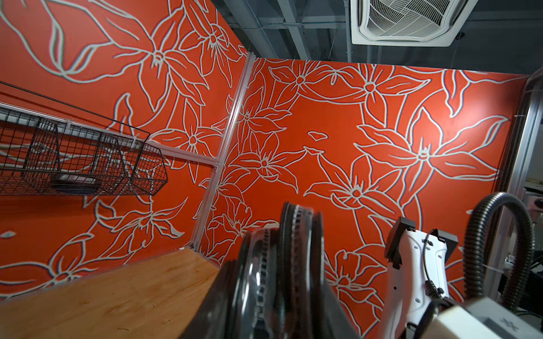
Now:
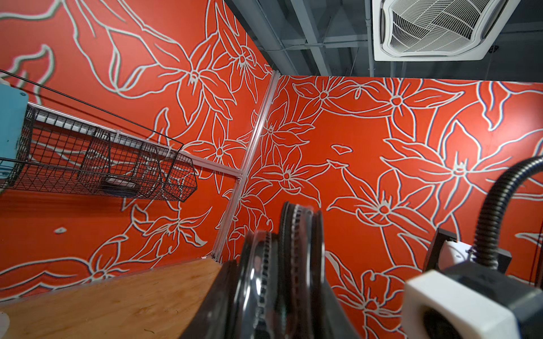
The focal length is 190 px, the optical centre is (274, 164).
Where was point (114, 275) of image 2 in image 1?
[81, 275]
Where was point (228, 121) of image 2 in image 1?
[201, 107]
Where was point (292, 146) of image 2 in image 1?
[269, 133]
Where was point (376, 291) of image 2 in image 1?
[348, 268]
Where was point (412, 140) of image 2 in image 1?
[383, 126]
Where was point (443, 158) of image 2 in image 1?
[410, 143]
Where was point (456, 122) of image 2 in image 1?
[422, 109]
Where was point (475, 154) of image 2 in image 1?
[437, 140]
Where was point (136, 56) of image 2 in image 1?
[83, 33]
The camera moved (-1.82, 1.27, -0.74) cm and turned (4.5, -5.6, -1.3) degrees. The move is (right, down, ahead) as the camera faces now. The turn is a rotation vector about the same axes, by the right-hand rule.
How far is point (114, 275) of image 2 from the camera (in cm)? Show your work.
Match in image 1: (81, 275)
Lens distortion: small, but non-square pixels can throw off triangulation
Depth by eye ≈ 58.3 cm
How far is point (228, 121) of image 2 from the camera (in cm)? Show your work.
Match in image 1: (201, 107)
Lens distortion: small
Without the rotation = (201, 107) rotated by (-4.5, 5.6, 1.3) degrees = (224, 123)
Shift in x = 224 − 228 = -4 px, too small to triangulate
Depth by eye ≈ 84.3 cm
